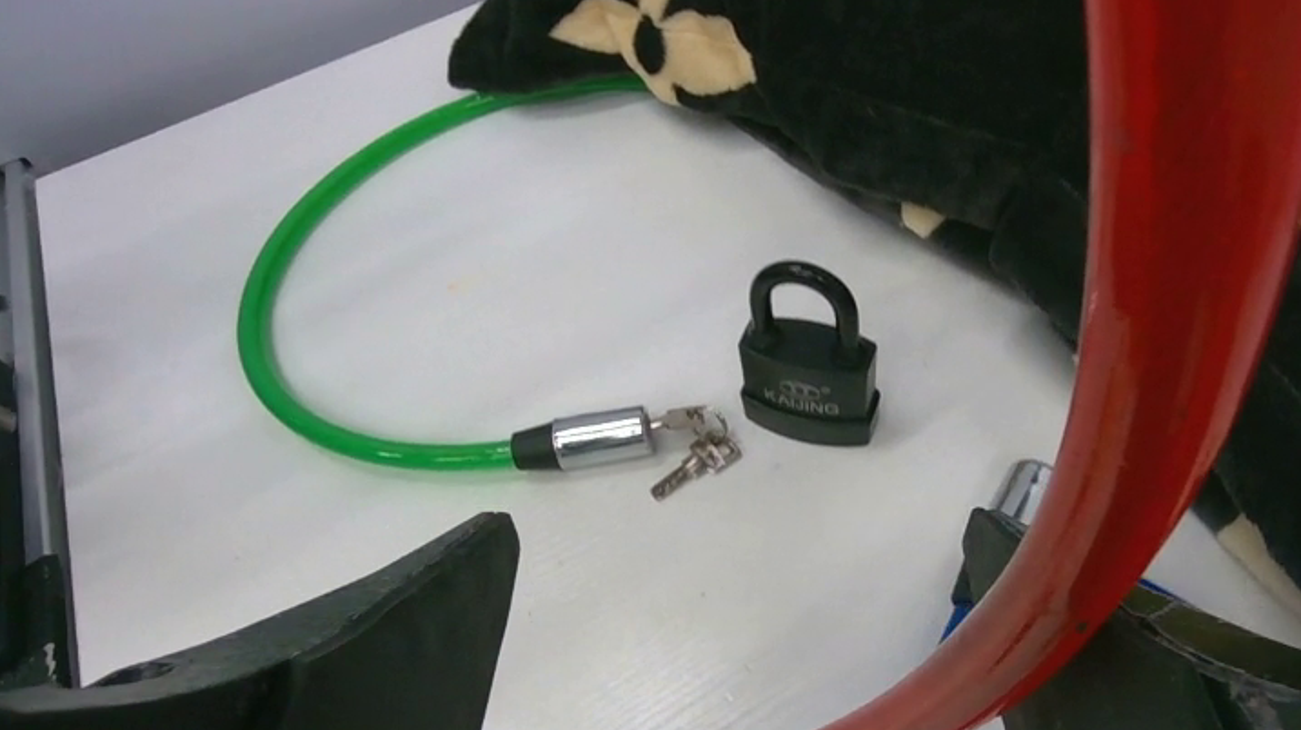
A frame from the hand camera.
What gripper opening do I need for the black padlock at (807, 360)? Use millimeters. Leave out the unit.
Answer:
52
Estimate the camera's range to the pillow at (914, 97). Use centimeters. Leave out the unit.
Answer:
32.9
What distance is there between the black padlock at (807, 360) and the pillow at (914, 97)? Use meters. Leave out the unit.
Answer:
0.126
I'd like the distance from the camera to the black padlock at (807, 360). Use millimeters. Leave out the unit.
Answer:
300
